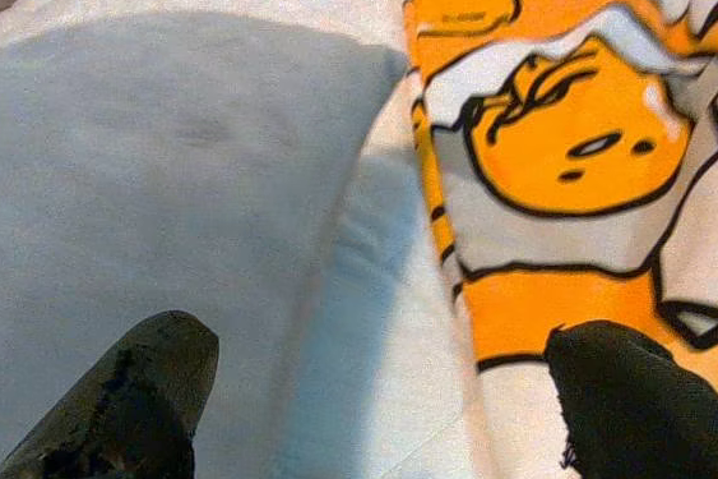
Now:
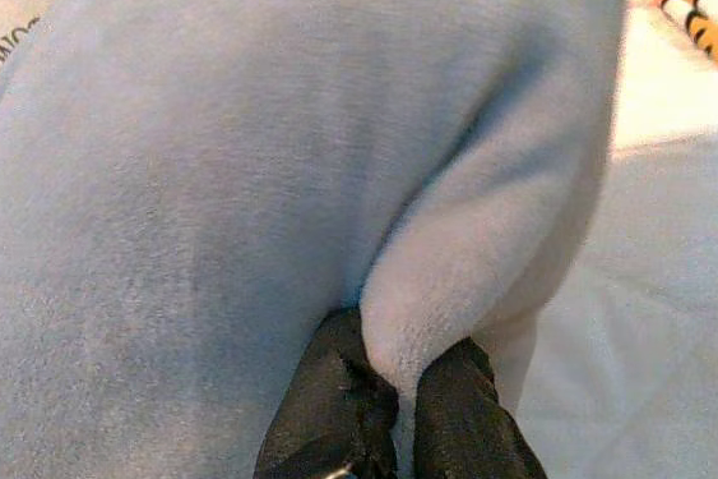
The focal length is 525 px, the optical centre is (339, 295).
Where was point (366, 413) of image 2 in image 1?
on the gripper
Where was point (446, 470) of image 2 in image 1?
on the gripper
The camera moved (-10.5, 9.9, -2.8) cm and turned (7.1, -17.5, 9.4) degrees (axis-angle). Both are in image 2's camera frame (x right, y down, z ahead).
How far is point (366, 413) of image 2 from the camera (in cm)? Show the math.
Same point in image 1: it moves with the camera, so can't triangulate
Depth: about 6.7 cm
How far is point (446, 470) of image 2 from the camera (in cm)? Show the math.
Same point in image 1: it moves with the camera, so can't triangulate
Depth: about 6.2 cm
